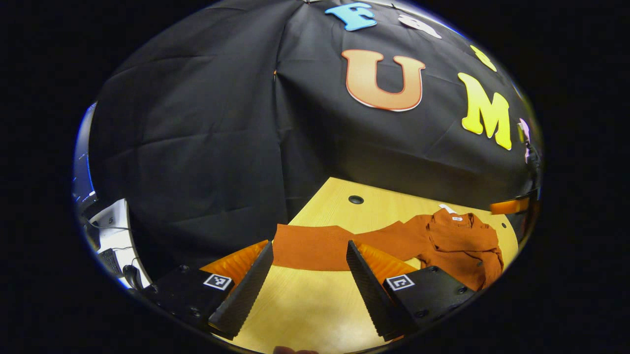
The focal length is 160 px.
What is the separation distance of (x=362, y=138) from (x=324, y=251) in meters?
0.445

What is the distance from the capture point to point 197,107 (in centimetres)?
36.9

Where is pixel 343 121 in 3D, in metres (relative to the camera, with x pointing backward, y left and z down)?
(-0.532, -0.105, -0.240)

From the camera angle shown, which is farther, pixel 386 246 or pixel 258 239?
pixel 258 239

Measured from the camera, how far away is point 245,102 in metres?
0.468

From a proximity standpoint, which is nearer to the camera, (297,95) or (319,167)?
(297,95)

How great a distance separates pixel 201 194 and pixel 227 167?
0.157 metres

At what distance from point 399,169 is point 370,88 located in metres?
0.354

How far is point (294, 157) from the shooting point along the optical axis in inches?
25.68

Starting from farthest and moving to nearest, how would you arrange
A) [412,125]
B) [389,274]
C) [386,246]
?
[412,125], [386,246], [389,274]

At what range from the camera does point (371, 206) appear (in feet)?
1.573

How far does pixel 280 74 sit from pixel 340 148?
0.438 m

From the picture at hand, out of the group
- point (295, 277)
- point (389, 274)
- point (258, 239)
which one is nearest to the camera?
point (389, 274)

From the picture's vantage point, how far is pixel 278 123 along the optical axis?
0.574 m

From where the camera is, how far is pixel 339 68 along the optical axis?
44.5cm

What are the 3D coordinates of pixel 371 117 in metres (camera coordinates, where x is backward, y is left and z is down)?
(-0.487, -0.199, -0.246)

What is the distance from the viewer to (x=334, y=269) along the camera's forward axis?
0.811ft

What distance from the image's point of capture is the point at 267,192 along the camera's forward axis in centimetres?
62.9

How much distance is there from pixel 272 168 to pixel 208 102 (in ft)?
1.276

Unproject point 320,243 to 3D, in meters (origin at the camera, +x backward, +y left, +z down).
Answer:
(-0.308, -0.012, 0.153)

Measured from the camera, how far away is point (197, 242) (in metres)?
0.504

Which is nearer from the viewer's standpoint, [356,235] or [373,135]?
[356,235]

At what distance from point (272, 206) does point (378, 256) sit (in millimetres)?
606
